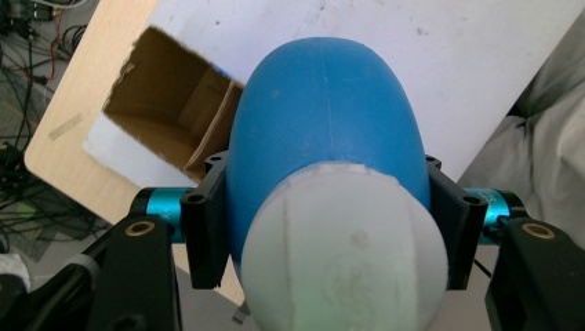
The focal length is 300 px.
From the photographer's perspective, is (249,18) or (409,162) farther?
(249,18)

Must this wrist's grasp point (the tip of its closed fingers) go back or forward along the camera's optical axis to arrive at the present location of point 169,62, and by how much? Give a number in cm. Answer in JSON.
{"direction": "forward", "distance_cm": 22.1}

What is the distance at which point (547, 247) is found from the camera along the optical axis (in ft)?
0.22

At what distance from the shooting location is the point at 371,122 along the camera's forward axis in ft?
0.27

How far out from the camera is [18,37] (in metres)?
1.14

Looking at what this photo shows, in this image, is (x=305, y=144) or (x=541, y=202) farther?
(x=541, y=202)

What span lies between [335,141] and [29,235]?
1.66 metres

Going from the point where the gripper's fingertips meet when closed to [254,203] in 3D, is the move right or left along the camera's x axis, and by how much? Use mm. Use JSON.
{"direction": "left", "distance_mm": 20}

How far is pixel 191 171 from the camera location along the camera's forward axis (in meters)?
0.28

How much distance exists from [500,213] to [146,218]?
0.320ft

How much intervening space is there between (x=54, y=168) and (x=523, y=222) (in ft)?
2.02

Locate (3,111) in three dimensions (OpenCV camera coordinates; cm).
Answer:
(-115.6, -21.9, 119.1)

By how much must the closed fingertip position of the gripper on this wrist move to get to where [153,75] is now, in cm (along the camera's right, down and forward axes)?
(-16.1, -10.6, 21.2)

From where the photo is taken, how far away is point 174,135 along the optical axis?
0.37m

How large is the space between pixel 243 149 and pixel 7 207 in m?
1.66

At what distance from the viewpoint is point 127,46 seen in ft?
1.50

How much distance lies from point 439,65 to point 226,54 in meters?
0.30

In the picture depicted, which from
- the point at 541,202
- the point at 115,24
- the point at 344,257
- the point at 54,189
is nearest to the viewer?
the point at 344,257

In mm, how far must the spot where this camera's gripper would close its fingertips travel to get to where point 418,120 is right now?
356

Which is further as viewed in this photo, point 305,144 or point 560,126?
point 560,126

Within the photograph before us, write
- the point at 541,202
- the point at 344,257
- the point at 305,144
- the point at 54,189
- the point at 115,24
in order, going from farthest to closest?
the point at 54,189, the point at 541,202, the point at 115,24, the point at 305,144, the point at 344,257

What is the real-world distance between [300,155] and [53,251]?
1.61 m

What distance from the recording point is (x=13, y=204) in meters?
1.24

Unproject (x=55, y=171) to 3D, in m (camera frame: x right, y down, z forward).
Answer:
(-0.393, 0.010, 0.492)

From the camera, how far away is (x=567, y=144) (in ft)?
1.53

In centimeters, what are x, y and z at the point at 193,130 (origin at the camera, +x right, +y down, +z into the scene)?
(-14.7, -5.3, 44.7)

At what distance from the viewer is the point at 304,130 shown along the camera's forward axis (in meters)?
0.08
